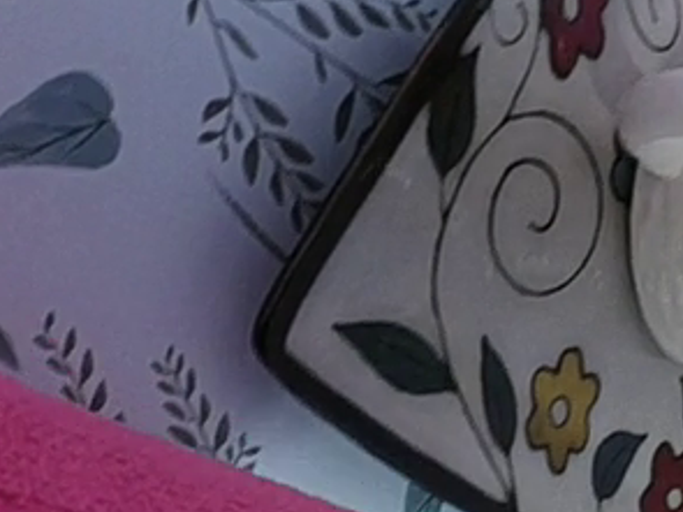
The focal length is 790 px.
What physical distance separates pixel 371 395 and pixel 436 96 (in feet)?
0.212

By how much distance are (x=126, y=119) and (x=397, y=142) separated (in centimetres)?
5.4

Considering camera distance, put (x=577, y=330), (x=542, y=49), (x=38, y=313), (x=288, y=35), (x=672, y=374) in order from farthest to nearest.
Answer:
(x=672, y=374) → (x=577, y=330) → (x=542, y=49) → (x=288, y=35) → (x=38, y=313)

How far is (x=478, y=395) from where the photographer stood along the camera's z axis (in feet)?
0.621

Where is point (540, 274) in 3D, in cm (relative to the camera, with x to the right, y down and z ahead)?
(5.2, 0.5, 20.3)

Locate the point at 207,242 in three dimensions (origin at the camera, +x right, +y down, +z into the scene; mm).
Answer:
(-27, -3, 159)

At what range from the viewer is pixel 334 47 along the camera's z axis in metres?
0.170

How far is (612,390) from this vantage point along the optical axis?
0.746 ft

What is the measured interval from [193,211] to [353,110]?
45mm

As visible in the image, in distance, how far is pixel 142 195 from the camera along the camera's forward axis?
14.9 cm

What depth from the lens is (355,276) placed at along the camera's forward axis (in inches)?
6.35

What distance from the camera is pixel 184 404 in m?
0.159

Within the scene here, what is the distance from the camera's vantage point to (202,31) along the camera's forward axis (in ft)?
0.499

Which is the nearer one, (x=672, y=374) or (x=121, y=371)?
(x=121, y=371)

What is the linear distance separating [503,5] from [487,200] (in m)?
0.047

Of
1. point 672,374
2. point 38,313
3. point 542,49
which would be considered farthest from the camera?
point 672,374

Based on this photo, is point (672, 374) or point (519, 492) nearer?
point (519, 492)

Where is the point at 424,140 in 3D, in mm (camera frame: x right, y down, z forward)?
(18, -25, 167)

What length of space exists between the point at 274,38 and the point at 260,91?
0.039ft

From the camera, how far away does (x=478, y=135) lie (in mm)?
182

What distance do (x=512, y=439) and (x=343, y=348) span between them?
2.48 inches

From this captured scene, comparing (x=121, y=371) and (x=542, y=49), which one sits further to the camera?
(x=542, y=49)

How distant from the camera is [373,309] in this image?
167mm
